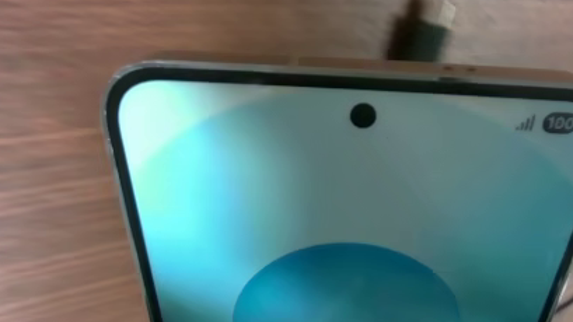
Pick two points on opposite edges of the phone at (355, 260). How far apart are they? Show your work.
Real span: about 7.0 cm
Opposite edges: (137, 260), (570, 260)
Apparent span = 570 - 137 = 433 px
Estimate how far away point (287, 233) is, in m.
0.070
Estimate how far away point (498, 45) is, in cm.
15.3
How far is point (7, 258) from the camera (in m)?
0.116
